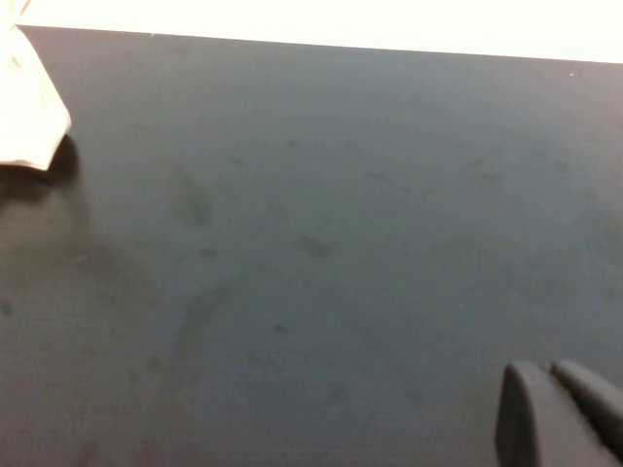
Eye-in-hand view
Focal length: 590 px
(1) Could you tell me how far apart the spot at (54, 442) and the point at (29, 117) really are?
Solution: 22.8 centimetres
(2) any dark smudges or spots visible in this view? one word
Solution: Yes
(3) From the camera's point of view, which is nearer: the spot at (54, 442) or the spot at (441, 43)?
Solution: The spot at (54, 442)
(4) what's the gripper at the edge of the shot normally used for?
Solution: It's used for grasping and holding objects.
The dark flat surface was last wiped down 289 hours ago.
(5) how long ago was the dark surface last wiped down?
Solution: It was last wiped down 289 hours ago.
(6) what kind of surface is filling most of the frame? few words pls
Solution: Dark grey, smudged flat surface
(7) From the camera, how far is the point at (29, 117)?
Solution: 39.2 centimetres
